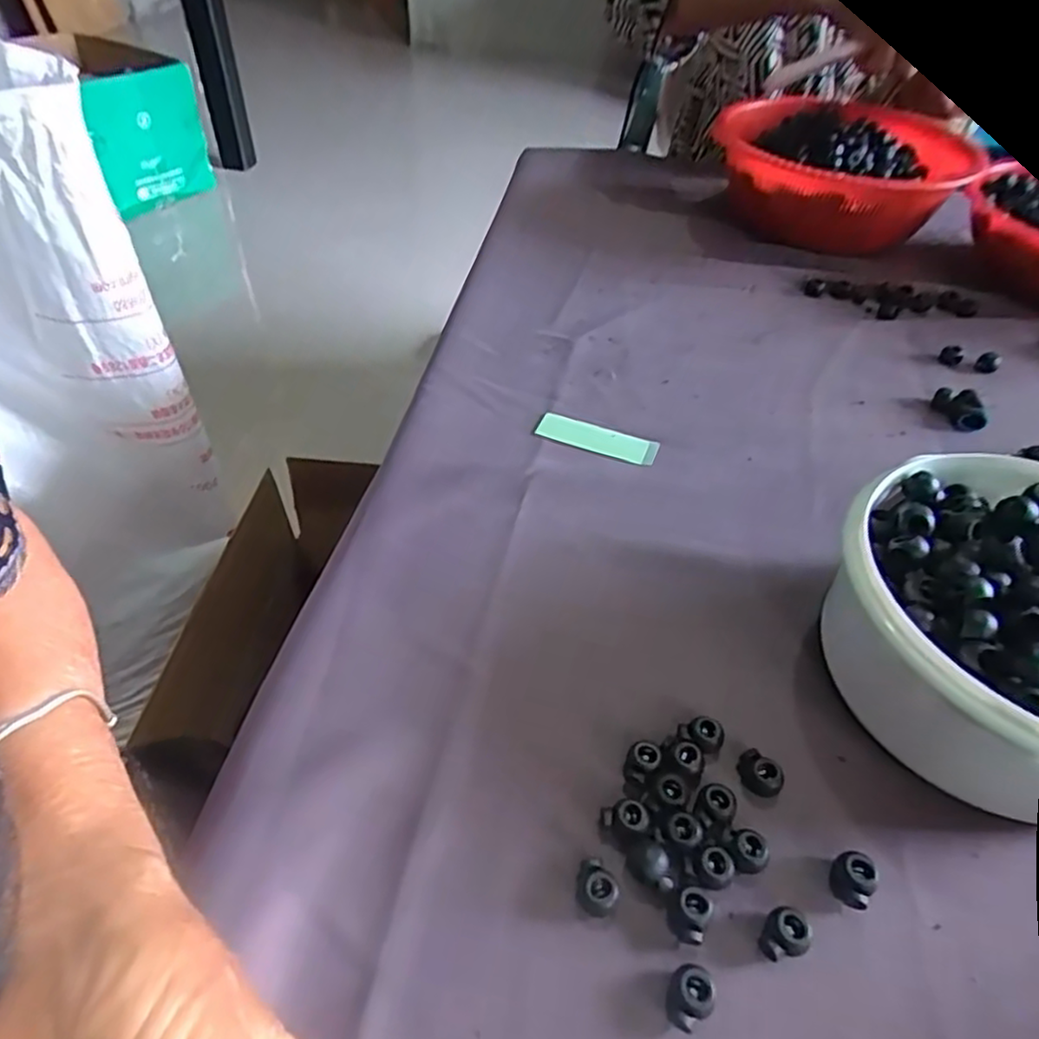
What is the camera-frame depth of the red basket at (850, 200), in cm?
66.9
